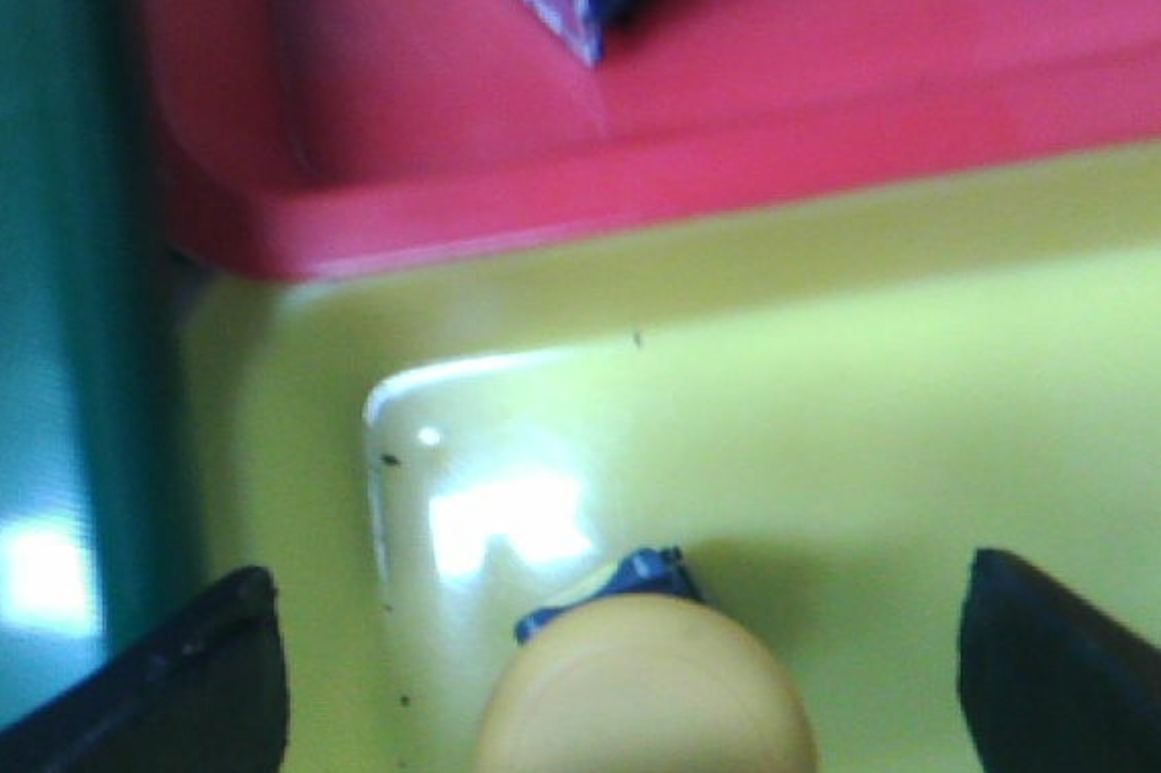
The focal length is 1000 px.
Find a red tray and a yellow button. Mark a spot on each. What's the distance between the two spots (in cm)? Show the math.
Red tray: pixel (370, 111), depth ≈ 19.6 cm
Yellow button: pixel (648, 745), depth ≈ 10.7 cm
Gap in the image plane ≈ 10.3 cm
Depth gap = 19.6 − 10.7 = 8.9 cm
Straight-line distance = √(gap in the image plane² + depth gap²) = √(10.3² + 8.9²) = 13.6 cm
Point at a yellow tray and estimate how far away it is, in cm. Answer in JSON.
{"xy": [834, 395], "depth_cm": 18.7}
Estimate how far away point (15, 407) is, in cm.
12.3
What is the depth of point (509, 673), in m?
0.113
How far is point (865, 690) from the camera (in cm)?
18.1
